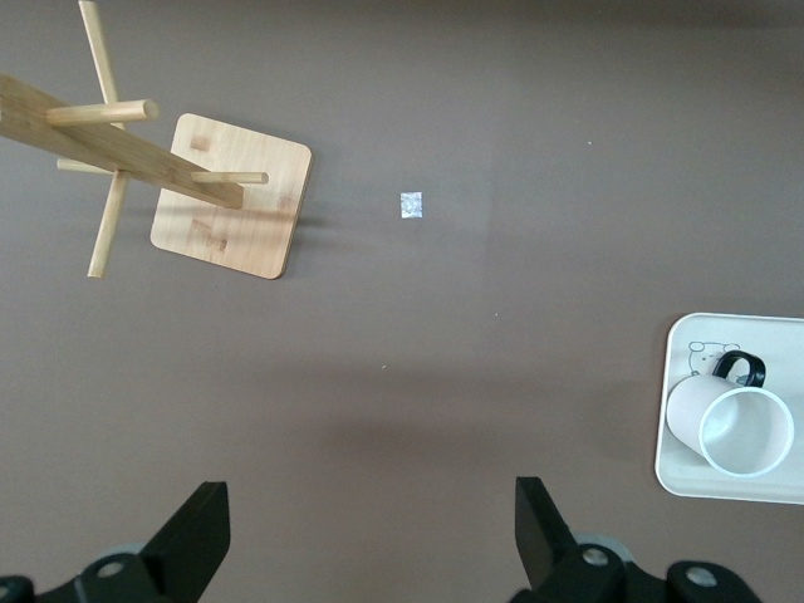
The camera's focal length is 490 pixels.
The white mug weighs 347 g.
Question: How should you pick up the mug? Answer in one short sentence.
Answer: Grip it gently by its handle or rim and lift it slowly so it doesn't knock against anything.

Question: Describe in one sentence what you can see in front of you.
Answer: A wooden stand with pegs on a square base, a small shiny pale square, and a white mug with a black handle on a white tray sit on a grey-brown surface, with two black gripper fingers at the bottom edge.

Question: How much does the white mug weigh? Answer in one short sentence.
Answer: The white mug weighs 347 g.

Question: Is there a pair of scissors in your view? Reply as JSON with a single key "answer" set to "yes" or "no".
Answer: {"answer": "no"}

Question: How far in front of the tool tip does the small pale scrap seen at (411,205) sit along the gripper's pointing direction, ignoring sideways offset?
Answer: 41.8 cm.

